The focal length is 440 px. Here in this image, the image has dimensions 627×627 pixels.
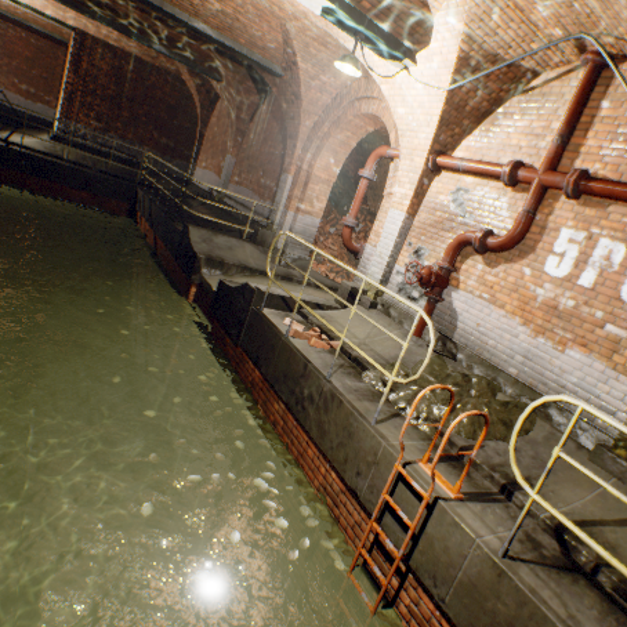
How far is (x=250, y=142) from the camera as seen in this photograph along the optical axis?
593 inches

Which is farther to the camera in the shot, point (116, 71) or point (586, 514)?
point (116, 71)

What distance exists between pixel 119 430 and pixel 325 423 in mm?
7647

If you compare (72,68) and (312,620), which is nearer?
(312,620)

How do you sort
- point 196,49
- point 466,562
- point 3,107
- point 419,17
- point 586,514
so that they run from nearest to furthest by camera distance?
point 466,562, point 586,514, point 419,17, point 196,49, point 3,107

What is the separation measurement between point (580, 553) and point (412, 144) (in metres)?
6.45

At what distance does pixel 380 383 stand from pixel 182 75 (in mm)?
17349

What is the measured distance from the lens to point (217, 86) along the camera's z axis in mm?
15644

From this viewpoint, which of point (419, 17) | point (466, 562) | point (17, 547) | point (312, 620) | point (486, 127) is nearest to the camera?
point (466, 562)

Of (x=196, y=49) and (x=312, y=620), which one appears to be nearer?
(x=312, y=620)

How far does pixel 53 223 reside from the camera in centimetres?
1672

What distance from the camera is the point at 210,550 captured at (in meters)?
7.33

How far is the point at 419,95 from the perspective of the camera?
7027mm

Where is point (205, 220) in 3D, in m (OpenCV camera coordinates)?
(-3.25, -2.84, 14.15)

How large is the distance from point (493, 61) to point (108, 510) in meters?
9.98

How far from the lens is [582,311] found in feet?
16.4

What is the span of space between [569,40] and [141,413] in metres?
11.3

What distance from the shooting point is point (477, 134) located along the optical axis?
6.87m

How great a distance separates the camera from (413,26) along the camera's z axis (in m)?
6.04

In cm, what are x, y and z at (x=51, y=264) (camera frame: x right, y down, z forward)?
(-936, -173, 1717)

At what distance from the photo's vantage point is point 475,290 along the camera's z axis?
6388mm

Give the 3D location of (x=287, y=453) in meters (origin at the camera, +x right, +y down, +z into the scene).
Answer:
(-0.30, 1.84, 5.76)

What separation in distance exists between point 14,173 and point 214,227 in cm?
753
